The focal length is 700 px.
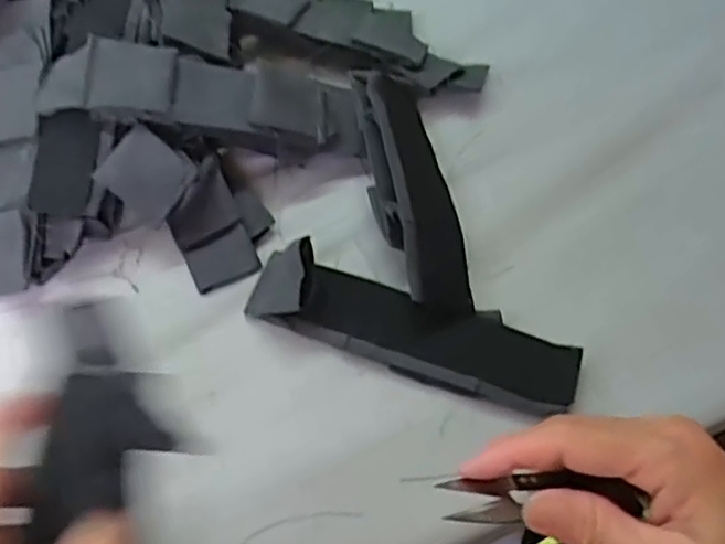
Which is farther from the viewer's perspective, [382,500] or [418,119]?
[418,119]

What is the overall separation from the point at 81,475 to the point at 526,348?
0.250m

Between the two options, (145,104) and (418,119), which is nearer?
(145,104)

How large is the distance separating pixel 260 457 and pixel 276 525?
0.124 ft

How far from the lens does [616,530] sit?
255 millimetres

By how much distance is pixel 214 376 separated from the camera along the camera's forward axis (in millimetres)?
409

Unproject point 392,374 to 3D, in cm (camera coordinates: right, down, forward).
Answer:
(1.8, 6.0, 41.2)

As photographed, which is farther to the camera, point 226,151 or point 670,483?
point 226,151

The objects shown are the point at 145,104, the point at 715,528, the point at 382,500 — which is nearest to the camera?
the point at 715,528

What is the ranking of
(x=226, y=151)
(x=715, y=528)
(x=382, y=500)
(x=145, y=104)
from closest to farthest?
(x=715, y=528)
(x=382, y=500)
(x=145, y=104)
(x=226, y=151)

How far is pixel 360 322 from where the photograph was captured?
1.403 feet

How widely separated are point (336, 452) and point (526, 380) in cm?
11.6

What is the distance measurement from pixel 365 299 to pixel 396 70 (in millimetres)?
179

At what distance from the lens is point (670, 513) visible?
25.4 cm

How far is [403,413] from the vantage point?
0.402 metres

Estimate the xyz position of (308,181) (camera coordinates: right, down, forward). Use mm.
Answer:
(-37, -62, 482)

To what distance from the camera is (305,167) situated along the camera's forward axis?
0.488 metres

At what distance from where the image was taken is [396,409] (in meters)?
0.403

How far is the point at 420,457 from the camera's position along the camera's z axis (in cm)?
39.2

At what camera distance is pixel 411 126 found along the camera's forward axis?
0.493 meters

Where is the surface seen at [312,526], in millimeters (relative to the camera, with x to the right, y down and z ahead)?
(-27, 136, 376)

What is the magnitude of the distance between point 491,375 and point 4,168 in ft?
1.102
